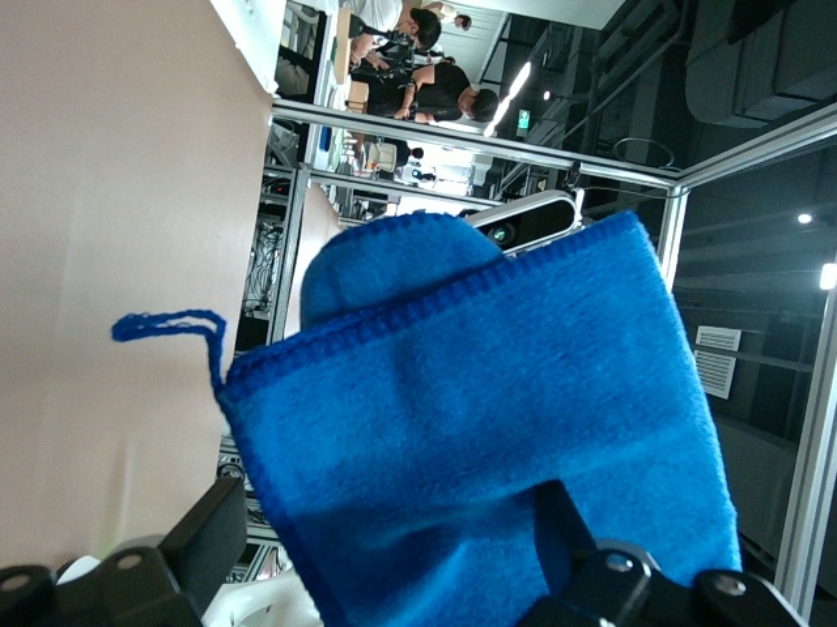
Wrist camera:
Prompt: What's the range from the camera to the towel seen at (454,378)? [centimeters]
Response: 13.7cm.

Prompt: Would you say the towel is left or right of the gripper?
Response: Right.

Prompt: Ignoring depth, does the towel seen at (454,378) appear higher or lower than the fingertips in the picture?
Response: Higher.

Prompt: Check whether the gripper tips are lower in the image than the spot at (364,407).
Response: Yes.

